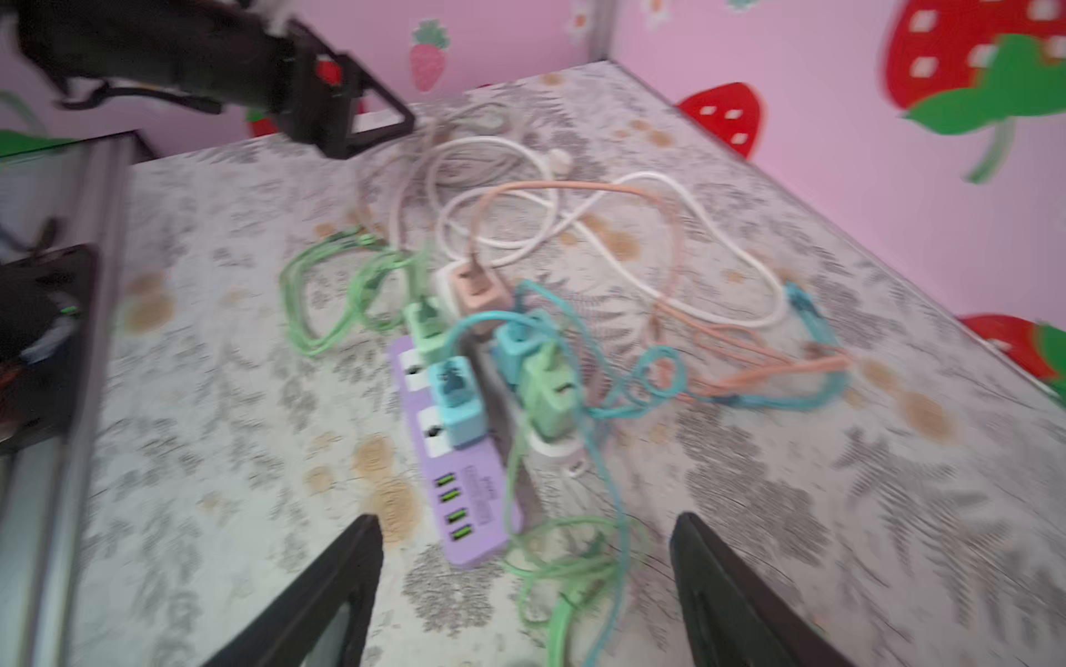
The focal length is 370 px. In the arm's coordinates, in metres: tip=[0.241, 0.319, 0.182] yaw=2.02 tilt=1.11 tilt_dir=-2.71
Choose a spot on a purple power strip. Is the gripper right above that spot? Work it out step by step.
Purple power strip: at (472, 464)
Spot straight below the gripper: (513, 589)
Offset right in the picture ≈ -0.029 m
Offset up in the picture ≈ 0.063 m
Picture right, in the arm's axes = (cos(yaw), sin(yaw)) = (cos(2.02), sin(2.02)) = (-0.434, 0.901)
Picture up, in the arm's axes = (-sin(yaw), cos(yaw)) = (-0.901, -0.434)
Move = offset right * picture right + offset up * picture up = -0.029 * (-0.434, 0.901) + 0.063 * (-0.901, -0.434) = (-0.044, -0.053) m
Target = tip + move = (0.241, 0.319) + (-0.044, -0.053) = (0.197, 0.266) m
Length of the move = sqrt((-0.044)^2 + (-0.053)^2) = 0.069 m
Lined up (within 0.02 m)? 0.069 >= 0.02, so no
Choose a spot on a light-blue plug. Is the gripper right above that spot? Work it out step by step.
Light-blue plug: at (453, 383)
Spot straight below the gripper: (513, 589)
Offset right in the picture ≈ -0.038 m
Offset up in the picture ≈ 0.093 m
Picture right, in the arm's axes = (cos(yaw), sin(yaw)) = (cos(2.02), sin(2.02)) = (-0.434, 0.901)
Picture up, in the arm's axes = (-sin(yaw), cos(yaw)) = (-0.901, -0.434)
Move = offset right * picture right + offset up * picture up = -0.038 * (-0.434, 0.901) + 0.093 * (-0.901, -0.434) = (-0.067, -0.075) m
Target = tip + move = (0.241, 0.319) + (-0.067, -0.075) = (0.174, 0.244) m
Length of the move = sqrt((-0.067)^2 + (-0.075)^2) = 0.101 m
Lined up (within 0.02 m)? 0.101 >= 0.02, so no
